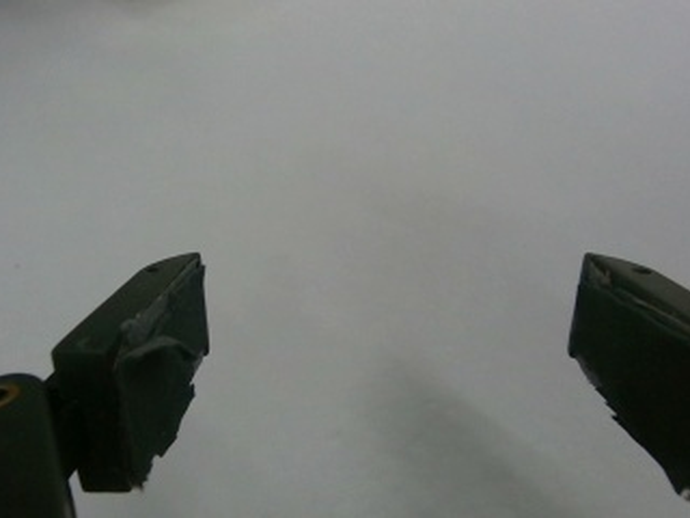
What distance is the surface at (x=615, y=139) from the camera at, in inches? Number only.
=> 8.0
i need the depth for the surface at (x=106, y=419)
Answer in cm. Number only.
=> 6.7
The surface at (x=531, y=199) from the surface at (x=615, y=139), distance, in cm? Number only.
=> 5.5
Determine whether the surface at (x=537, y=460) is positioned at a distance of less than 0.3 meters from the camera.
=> Yes.
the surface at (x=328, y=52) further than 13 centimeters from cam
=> Yes.
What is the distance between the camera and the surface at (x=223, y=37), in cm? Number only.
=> 26.9
